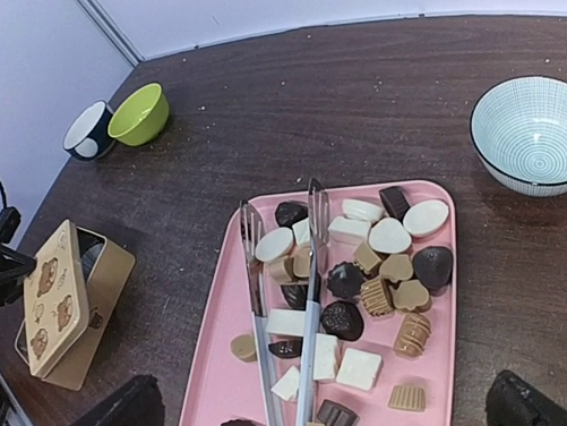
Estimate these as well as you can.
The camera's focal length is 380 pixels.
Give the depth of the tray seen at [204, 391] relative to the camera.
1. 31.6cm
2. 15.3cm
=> 1. 31.6cm
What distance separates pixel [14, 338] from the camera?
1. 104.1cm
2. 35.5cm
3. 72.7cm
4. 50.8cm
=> 4. 50.8cm
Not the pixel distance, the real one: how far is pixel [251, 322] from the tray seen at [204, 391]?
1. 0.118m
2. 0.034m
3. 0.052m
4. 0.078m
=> 4. 0.078m
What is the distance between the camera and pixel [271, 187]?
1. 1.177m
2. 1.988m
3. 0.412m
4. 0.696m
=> 3. 0.412m
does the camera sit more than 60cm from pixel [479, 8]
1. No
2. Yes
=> 1. No
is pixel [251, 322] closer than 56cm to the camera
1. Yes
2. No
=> 1. Yes
